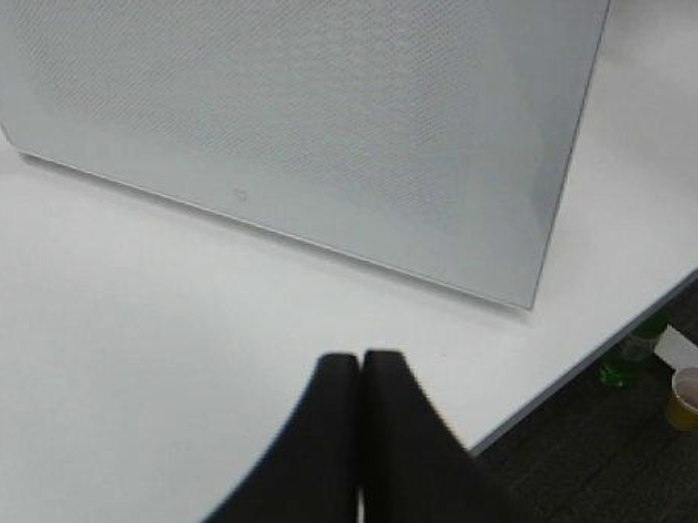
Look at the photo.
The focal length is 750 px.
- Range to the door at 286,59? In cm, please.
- 32.7 cm.
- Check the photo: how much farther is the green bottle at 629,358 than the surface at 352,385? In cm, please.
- 108.5 cm.
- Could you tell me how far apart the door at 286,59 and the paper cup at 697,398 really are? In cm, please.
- 104.9 cm.
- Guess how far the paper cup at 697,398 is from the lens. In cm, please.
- 116.7 cm.
